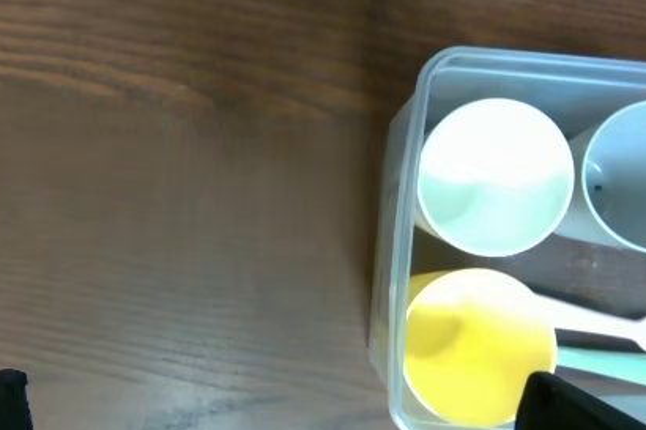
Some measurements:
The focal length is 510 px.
Input: To push the white cup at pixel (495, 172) off the nearer of the photo's left and right edges, which side of it do I poke, left or right?
Output: left
Input: Is the container at pixel (604, 278)'s pixel x-coordinate less than half the image width?
Output: no
